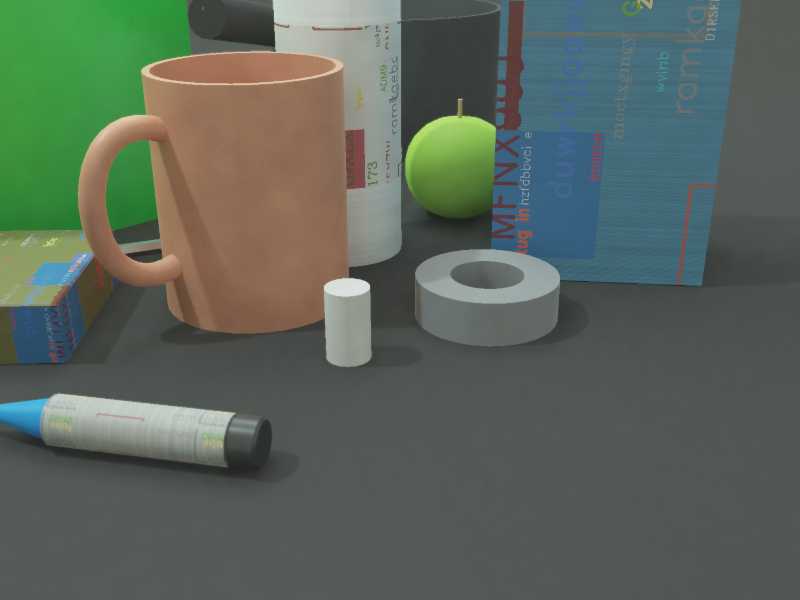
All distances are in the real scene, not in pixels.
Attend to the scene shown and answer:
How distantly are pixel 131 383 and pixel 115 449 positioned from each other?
0.179ft

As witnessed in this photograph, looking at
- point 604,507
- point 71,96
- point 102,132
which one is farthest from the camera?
point 71,96

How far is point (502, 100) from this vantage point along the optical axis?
1.328 ft

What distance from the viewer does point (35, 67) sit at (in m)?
0.449

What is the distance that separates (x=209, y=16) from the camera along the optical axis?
0.447 metres

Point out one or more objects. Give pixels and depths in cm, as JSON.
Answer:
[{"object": "cap", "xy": [347, 322], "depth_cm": 34.9}, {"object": "mug", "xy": [235, 188], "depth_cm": 35.9}]

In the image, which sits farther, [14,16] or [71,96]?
[71,96]

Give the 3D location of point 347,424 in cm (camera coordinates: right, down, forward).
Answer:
(-1.8, 4.3, 31.8)

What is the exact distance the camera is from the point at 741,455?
29.9cm

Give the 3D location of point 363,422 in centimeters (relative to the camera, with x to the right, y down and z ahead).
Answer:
(-1.3, 4.3, 31.9)

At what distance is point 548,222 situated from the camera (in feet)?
1.394

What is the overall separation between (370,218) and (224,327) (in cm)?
10.1

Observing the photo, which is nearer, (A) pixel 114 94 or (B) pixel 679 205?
(B) pixel 679 205

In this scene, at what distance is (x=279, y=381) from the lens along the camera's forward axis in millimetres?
346

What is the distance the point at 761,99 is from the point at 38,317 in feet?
2.277

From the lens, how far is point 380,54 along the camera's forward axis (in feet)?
1.379

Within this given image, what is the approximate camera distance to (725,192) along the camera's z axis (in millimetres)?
567

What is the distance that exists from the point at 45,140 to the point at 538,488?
318mm
